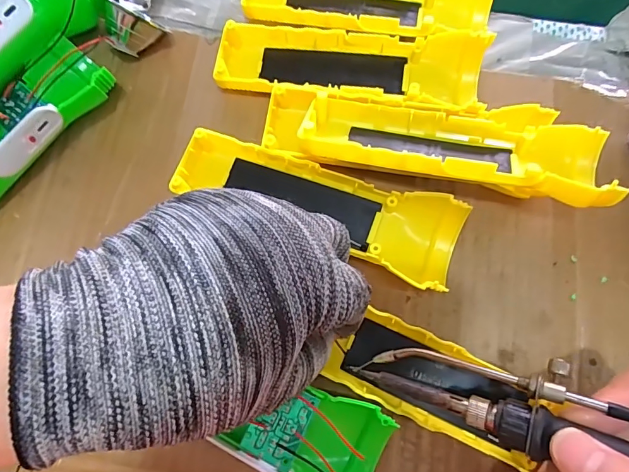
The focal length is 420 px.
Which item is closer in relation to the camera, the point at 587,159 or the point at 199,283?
the point at 199,283

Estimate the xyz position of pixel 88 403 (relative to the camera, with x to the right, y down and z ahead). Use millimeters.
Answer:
(-63, 47, 117)

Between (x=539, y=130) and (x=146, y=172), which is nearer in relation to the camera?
(x=539, y=130)

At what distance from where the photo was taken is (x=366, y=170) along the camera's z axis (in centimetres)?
25.9

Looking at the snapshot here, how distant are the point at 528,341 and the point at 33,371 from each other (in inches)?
9.00

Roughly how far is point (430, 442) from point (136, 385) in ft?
0.537

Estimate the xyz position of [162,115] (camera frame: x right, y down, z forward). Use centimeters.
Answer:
(-9.7, -7.7, 26.7)

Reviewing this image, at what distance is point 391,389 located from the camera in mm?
207

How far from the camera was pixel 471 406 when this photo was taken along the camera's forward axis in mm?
186

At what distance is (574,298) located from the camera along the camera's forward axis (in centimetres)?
23.8

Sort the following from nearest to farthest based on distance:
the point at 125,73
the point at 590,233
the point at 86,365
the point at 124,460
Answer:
the point at 86,365 → the point at 124,460 → the point at 590,233 → the point at 125,73

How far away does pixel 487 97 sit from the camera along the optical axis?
272 mm

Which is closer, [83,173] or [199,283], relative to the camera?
[199,283]

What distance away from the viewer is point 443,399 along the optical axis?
19.5 cm

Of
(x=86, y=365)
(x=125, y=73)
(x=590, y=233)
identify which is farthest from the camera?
(x=125, y=73)

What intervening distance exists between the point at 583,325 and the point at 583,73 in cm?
16.9

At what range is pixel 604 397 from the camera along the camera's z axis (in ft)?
0.563

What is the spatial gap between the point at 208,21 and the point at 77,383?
257mm

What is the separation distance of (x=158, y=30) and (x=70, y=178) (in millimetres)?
109

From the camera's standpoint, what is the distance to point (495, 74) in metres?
0.277

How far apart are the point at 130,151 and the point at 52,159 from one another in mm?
47

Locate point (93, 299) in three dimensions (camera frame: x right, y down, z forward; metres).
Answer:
(-0.067, 0.019, 0.128)

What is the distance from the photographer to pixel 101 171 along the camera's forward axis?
0.258 metres
